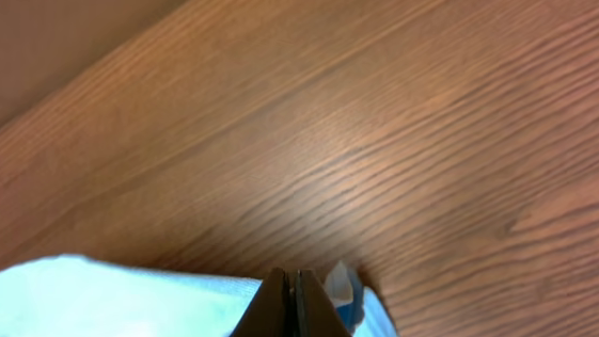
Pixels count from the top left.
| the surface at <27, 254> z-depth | 407 millimetres. |
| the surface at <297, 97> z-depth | 353 millimetres. |
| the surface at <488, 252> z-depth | 294 millimetres. |
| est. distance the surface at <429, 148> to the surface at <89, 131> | 386 millimetres. |
